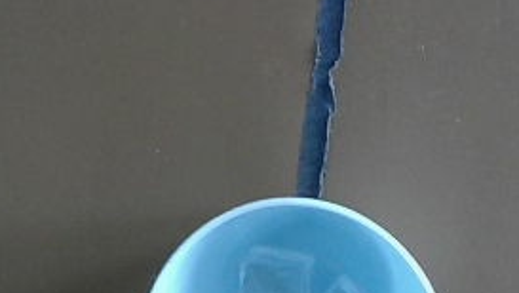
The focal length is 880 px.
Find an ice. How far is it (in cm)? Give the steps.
Position in the image: (276, 276)
Endpoints: (240, 282), (308, 289)
Size in the image = sqrt((308 - 240)**2 + (289 - 282)**2) = 68 px
Actual size ~ 2.3 cm
Depth = focal length * actual size / size in the image = 880 * 2.3 / 68 = 29.8 cm
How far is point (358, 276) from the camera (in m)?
0.288
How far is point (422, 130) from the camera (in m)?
0.298
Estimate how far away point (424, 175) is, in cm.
29.7
